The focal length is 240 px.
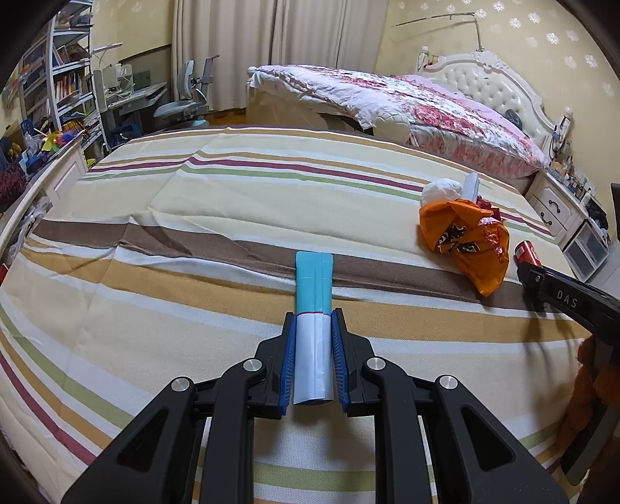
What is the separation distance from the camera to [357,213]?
0.644ft

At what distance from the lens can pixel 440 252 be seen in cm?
16.6

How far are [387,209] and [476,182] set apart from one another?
0.104m

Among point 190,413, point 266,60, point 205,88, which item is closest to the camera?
point 190,413

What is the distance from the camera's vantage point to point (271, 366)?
3.07 inches

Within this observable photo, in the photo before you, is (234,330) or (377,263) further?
(377,263)

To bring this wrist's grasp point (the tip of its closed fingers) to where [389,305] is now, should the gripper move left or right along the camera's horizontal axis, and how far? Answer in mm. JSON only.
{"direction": "right", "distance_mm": 48}

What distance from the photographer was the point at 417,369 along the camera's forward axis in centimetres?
11.4

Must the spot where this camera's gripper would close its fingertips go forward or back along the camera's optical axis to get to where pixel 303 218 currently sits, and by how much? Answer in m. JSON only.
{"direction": "forward", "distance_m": 0.055}

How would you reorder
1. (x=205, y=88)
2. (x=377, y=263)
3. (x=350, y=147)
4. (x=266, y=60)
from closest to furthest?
1. (x=377, y=263)
2. (x=350, y=147)
3. (x=205, y=88)
4. (x=266, y=60)

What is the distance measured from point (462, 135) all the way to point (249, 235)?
0.836 meters

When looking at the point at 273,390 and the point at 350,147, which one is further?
the point at 350,147

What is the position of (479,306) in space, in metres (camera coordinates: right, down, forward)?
(0.124, 0.035, 0.144)

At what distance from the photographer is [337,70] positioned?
1252 mm

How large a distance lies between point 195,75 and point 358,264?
2.687 m

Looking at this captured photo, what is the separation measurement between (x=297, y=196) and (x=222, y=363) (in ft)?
0.488

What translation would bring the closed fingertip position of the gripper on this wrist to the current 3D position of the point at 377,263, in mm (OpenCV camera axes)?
(45, -33, 32)

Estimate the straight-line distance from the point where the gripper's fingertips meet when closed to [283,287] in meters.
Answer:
0.028

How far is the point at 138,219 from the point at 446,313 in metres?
0.257

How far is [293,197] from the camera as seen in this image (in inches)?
8.01

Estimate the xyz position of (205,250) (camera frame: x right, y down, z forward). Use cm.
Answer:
(-7.5, -0.7, 15.4)

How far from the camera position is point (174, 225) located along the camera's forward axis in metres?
0.167

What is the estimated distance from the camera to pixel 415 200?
0.222 m

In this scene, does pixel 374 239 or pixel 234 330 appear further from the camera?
pixel 374 239

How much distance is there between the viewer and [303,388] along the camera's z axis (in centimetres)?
9.5

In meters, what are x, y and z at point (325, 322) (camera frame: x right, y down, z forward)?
(0.006, 0.031, 0.115)
